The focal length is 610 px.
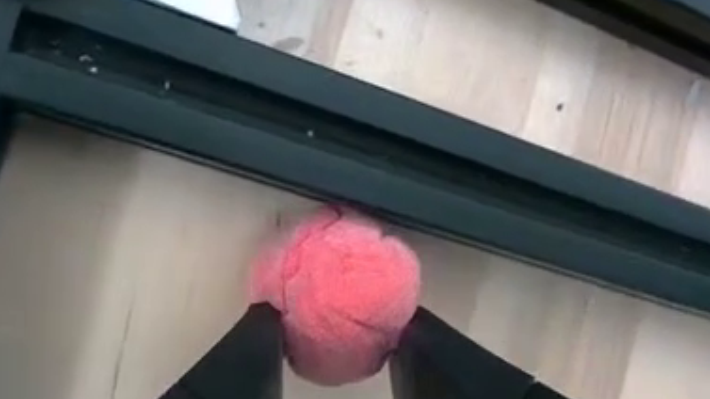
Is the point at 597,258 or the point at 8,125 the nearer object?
the point at 8,125

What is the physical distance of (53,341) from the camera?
107 millimetres

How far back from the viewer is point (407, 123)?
10.7 centimetres

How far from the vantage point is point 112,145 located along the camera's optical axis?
0.363ft

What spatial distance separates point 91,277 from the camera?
0.110 metres

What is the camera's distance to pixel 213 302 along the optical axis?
0.387ft

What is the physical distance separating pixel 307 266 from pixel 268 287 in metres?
0.011

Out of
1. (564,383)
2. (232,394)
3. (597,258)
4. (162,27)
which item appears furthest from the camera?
(564,383)

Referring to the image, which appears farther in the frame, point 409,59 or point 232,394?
point 409,59

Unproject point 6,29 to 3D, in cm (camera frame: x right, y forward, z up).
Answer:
(-5.1, 8.6, 2.5)

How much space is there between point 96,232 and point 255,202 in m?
0.031

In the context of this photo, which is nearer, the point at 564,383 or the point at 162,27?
the point at 162,27

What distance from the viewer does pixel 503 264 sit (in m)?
0.141

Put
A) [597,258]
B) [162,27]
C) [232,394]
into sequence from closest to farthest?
[232,394], [162,27], [597,258]

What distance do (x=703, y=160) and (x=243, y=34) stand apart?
11.0 cm

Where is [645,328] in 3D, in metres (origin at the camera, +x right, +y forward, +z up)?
(0.069, 0.154, -0.031)

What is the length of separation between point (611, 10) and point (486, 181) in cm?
5.1

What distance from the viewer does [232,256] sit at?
0.120 meters

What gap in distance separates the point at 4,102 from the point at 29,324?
1.66 inches

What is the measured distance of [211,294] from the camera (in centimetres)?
11.8

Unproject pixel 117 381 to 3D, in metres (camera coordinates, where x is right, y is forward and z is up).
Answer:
(-0.045, 0.111, -0.035)

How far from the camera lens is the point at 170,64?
9.7 cm

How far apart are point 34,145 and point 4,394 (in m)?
0.046
